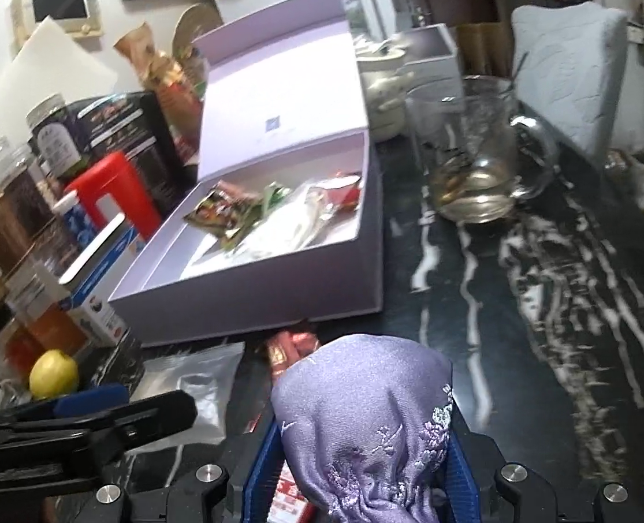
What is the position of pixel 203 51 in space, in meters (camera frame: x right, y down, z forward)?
(-0.191, -0.332, 0.468)

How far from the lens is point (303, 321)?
0.791 ft

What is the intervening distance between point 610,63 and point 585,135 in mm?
147

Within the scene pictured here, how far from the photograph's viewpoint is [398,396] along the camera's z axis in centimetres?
9.2

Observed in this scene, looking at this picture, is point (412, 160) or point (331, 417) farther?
point (412, 160)

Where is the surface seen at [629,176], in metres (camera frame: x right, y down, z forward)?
(1.380, -0.460, 1.155)

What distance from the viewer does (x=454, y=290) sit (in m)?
0.225

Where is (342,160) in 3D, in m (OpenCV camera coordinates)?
(0.021, -0.115, 0.396)

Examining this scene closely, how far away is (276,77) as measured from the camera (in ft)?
1.416

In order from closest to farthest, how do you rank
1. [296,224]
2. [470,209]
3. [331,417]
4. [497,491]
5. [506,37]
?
[497,491]
[331,417]
[470,209]
[296,224]
[506,37]

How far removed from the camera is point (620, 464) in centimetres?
9.8

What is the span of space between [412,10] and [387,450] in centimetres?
401.4

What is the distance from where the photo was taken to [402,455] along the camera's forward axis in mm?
82

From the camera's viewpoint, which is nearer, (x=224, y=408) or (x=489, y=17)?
(x=224, y=408)

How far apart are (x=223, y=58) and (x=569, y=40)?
0.642 m

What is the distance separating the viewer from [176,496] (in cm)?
6.2

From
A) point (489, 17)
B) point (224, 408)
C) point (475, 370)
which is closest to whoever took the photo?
point (475, 370)

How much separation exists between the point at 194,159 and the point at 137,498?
0.510 metres

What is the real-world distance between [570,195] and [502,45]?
3.275 ft

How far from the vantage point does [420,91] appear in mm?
263

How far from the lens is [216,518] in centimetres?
6.1

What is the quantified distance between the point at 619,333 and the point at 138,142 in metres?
0.572
